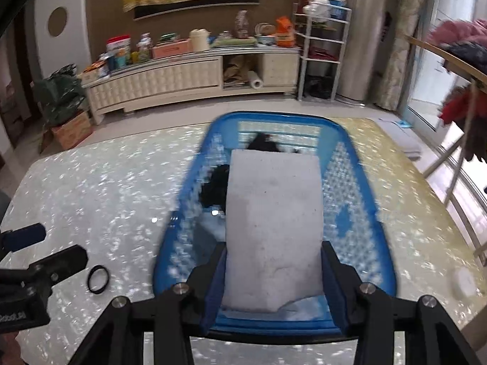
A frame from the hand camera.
<question>In the wrist camera image, does the dirty white fluffy cloth located at (275, 203) need to be moved right or left to be at the blue plastic basket located at (352, 227)?</question>
<answer>Right</answer>
<question>From where the camera sits, is the blue plastic basket located at (352, 227) closer or farther than the dirty white fluffy cloth located at (275, 203)?</question>
<answer>Farther</answer>
<question>The dirty white fluffy cloth located at (275, 203) wider than 3 cm? Answer yes or no.</question>
<answer>Yes</answer>
